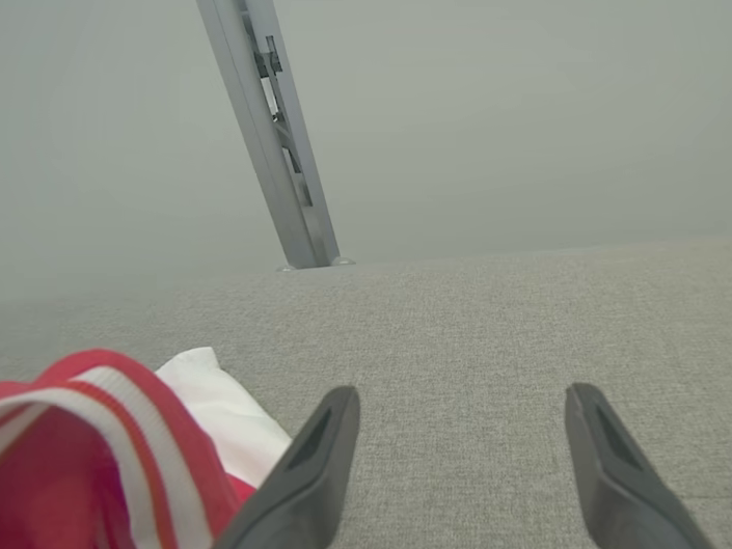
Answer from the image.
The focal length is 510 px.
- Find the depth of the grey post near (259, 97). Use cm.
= 64.1
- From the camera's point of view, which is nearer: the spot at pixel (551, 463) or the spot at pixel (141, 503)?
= spot at pixel (141, 503)
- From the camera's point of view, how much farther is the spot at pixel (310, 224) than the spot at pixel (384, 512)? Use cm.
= 53.4
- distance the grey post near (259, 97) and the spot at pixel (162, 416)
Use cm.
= 58.1
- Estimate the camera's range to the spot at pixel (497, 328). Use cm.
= 27.1
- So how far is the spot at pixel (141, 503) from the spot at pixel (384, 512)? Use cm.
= 9.6
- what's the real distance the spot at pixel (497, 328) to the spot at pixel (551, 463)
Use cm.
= 10.2
